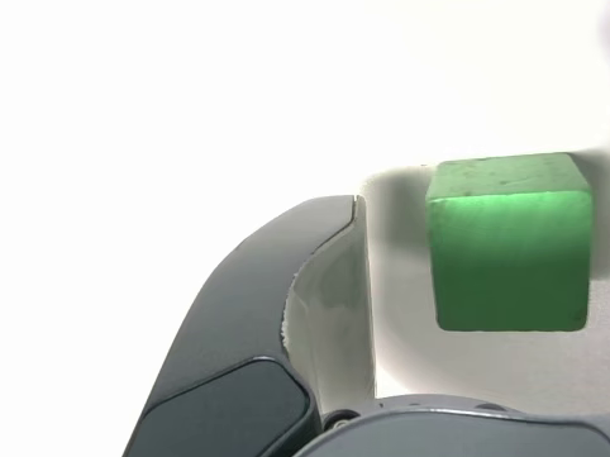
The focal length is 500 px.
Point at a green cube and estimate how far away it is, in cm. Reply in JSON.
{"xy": [509, 218], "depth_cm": 11.6}
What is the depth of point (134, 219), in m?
0.198
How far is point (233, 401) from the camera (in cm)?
7.0
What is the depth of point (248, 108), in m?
0.167
